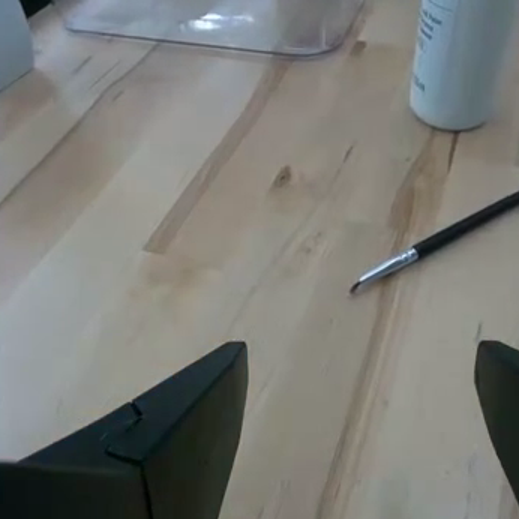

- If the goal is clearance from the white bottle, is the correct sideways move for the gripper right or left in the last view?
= left
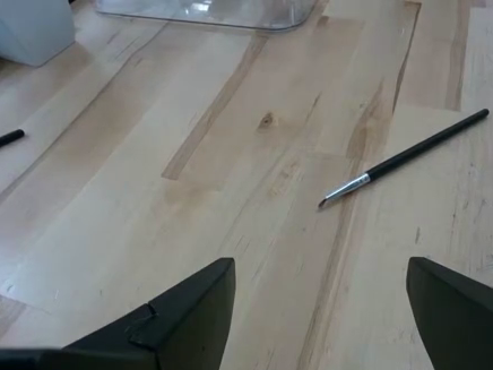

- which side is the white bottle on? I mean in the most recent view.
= left
